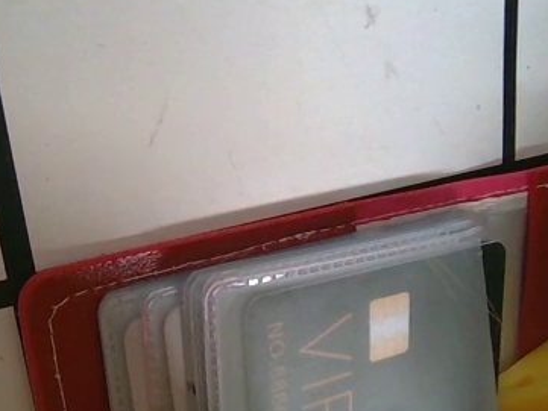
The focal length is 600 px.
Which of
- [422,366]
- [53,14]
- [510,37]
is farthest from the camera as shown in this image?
[510,37]

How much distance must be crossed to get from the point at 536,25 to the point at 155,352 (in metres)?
0.101

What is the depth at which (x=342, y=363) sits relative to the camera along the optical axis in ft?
0.321

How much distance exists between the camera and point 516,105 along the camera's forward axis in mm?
130

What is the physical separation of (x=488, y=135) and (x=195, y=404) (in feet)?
0.262

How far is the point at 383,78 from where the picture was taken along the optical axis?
0.110m

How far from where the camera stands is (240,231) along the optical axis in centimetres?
9.4

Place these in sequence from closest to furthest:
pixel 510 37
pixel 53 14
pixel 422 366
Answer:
pixel 53 14 → pixel 422 366 → pixel 510 37

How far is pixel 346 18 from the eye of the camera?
0.104 meters

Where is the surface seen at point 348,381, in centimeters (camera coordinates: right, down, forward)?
(1.2, 2.9, 9.9)

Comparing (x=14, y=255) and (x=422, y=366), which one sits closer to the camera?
(x=14, y=255)

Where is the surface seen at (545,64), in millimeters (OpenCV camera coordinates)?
(56, -29, 133)

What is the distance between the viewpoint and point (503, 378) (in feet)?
0.423

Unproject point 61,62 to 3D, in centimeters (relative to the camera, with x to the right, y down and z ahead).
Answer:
(-2.9, -1.9, 8.0)

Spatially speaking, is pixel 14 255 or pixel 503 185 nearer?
pixel 14 255

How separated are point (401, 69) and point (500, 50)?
2.6cm

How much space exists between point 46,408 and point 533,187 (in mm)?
102

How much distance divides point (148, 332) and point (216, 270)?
0.013 meters

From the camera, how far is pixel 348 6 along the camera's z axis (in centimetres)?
10.4

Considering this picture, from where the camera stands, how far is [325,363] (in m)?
0.096

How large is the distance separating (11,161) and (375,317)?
62 mm

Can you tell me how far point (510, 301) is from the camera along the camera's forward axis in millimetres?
130
